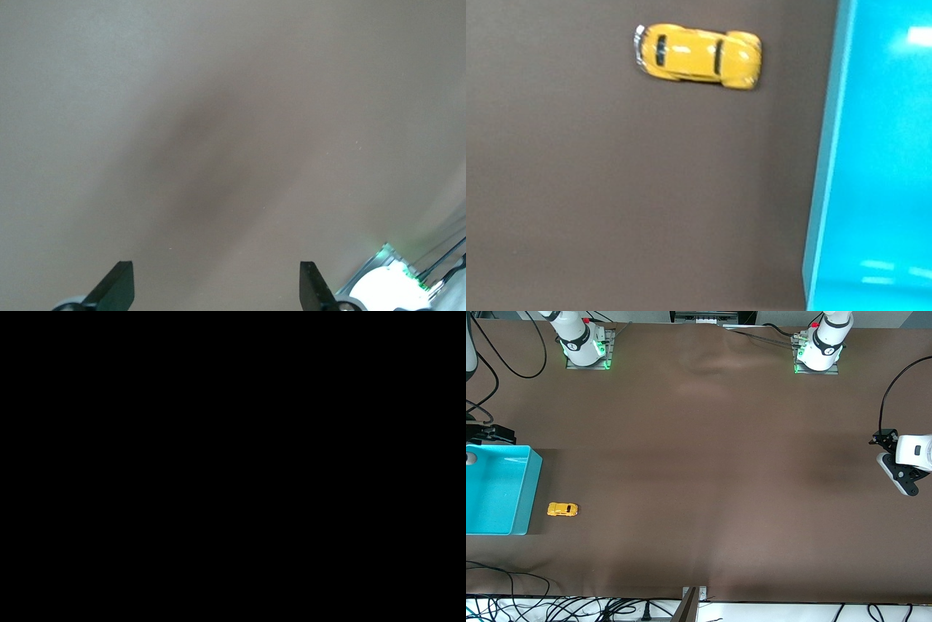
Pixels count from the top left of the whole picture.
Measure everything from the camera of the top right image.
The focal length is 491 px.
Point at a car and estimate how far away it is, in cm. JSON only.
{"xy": [700, 56], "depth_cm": 42.3}
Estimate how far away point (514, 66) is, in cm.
45.3
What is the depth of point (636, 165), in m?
0.476
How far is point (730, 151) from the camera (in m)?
0.473
